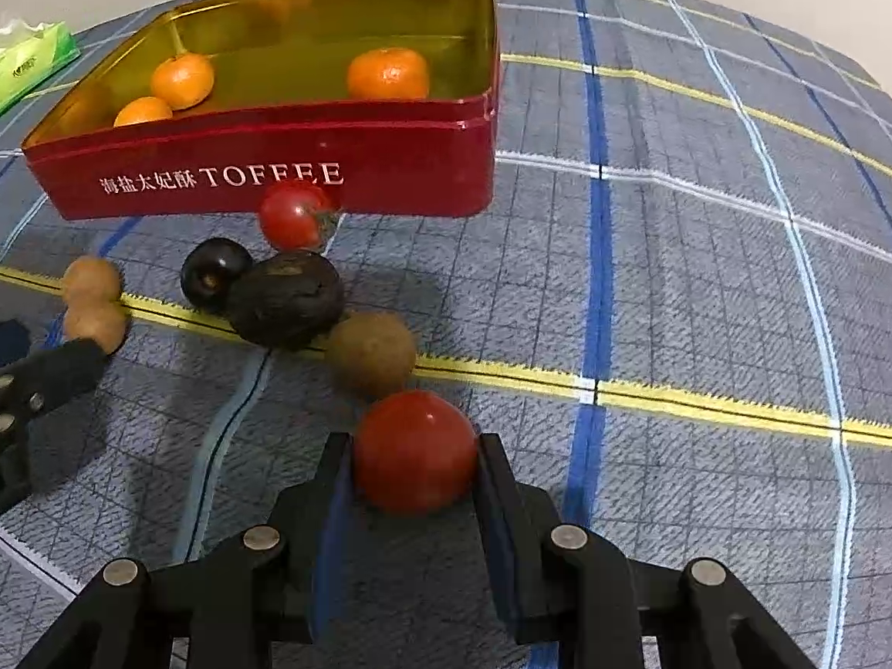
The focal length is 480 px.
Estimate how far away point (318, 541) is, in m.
0.078
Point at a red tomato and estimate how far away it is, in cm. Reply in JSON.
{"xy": [413, 462], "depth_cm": 10.5}
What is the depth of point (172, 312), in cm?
16.5
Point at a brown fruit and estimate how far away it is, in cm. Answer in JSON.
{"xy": [369, 350], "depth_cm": 12.9}
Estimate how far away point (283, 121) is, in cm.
15.3
